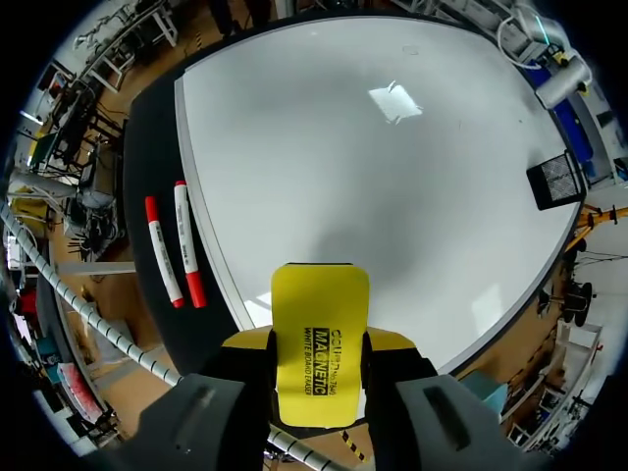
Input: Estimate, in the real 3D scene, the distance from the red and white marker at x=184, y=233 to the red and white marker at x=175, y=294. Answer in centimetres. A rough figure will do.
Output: about 7 cm
